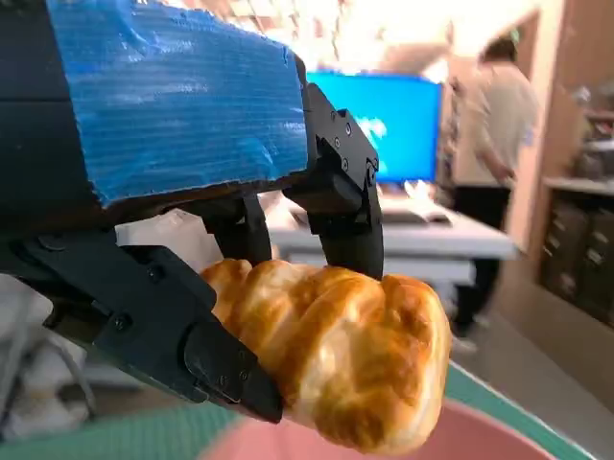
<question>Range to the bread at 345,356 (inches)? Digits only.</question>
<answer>5.0</answer>
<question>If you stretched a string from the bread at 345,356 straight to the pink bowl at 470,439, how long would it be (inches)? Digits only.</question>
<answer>6.2</answer>
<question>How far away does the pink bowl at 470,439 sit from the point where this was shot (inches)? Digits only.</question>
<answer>8.9</answer>
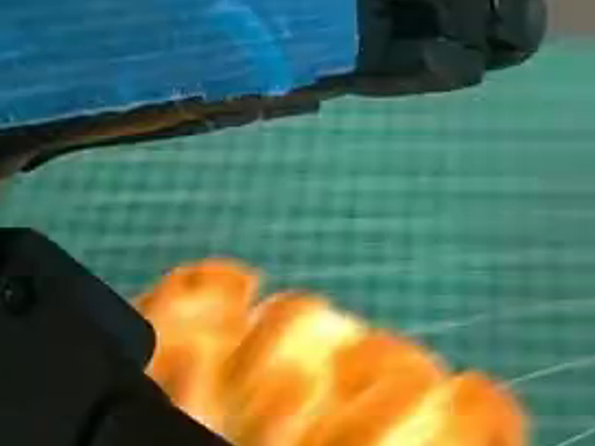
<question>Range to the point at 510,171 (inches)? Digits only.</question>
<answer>11.4</answer>
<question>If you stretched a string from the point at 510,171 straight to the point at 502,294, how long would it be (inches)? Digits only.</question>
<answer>2.0</answer>
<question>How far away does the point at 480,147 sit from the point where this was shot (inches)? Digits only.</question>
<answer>11.7</answer>
